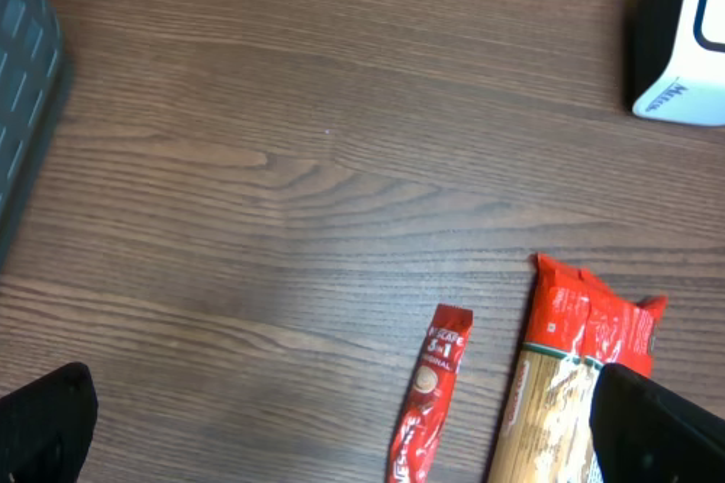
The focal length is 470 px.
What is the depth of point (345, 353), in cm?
32.6
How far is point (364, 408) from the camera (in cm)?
31.9
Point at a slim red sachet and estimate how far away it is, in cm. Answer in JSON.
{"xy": [413, 447], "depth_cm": 30.5}
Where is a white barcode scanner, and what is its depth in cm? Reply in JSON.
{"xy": [717, 54], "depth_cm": 32.1}
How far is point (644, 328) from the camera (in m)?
0.318
